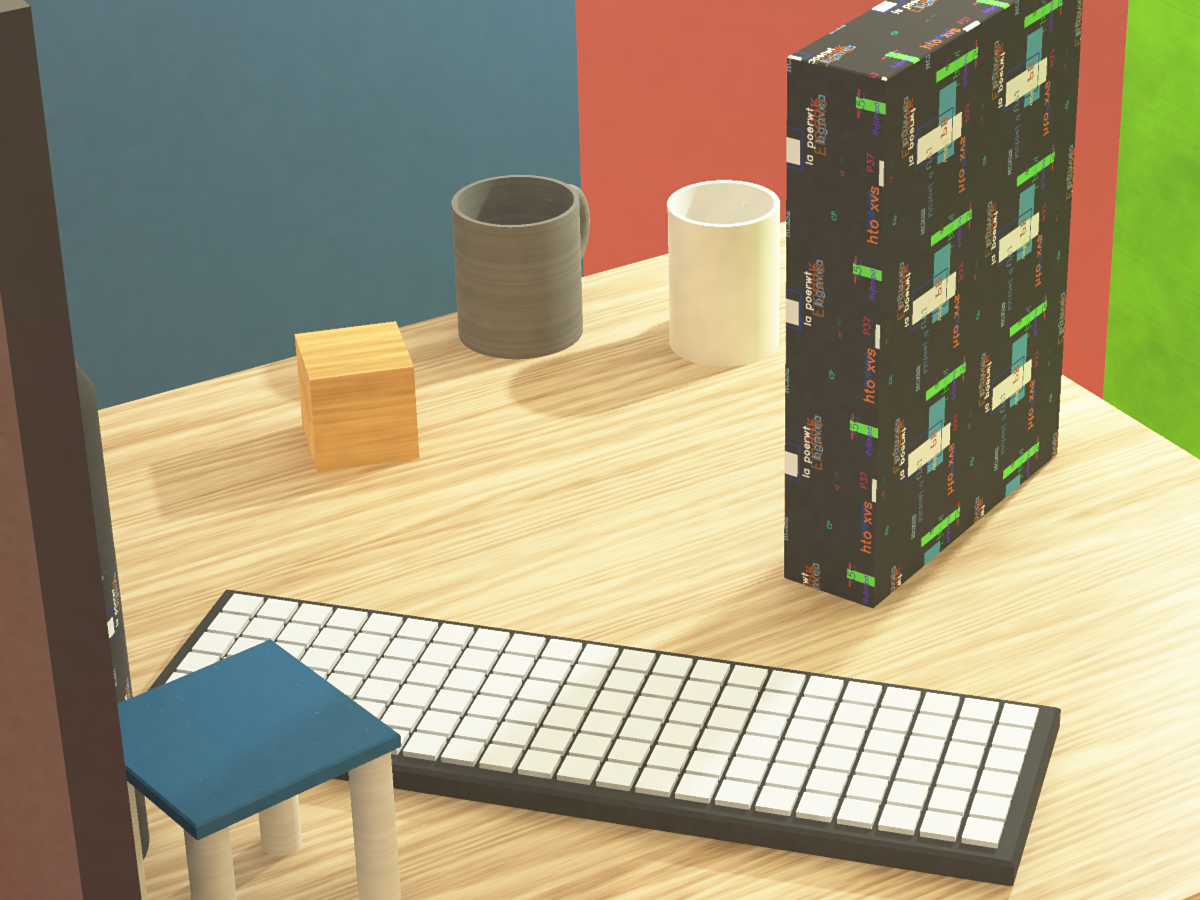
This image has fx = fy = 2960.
depth to point (198, 800) (m) = 1.2
depth to the mug at (519, 265) (m) = 1.8
depth to the cube at (357, 396) (m) = 1.6
depth to point (310, 621) (m) = 1.5
depth to the keyboard at (671, 736) (m) = 1.4
depth to point (475, 247) (m) = 1.8
point (465, 200) distance from viewpoint (m) = 1.8
estimated depth of point (15, 407) (m) = 0.9
